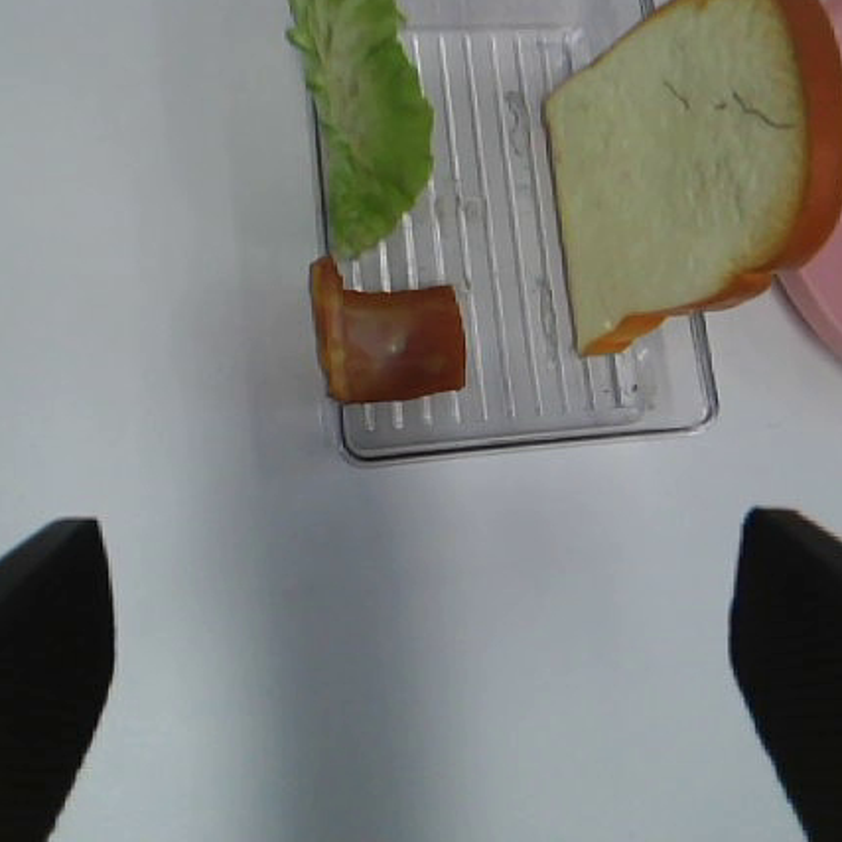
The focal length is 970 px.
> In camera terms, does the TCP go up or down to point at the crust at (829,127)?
up
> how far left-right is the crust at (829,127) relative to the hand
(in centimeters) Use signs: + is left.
-11.5
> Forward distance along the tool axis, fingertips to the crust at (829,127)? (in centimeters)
16.8
